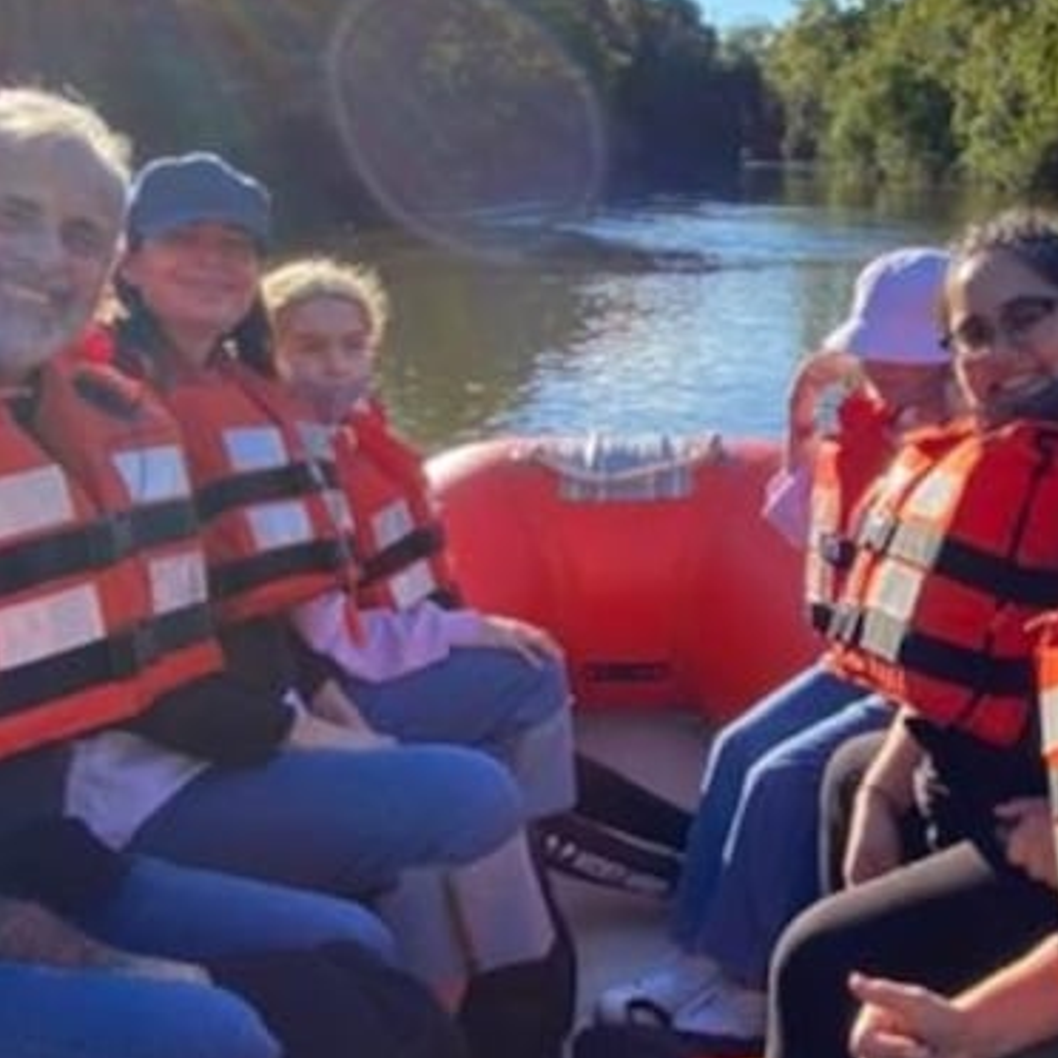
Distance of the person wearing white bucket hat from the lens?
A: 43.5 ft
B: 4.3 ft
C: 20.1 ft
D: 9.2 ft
D

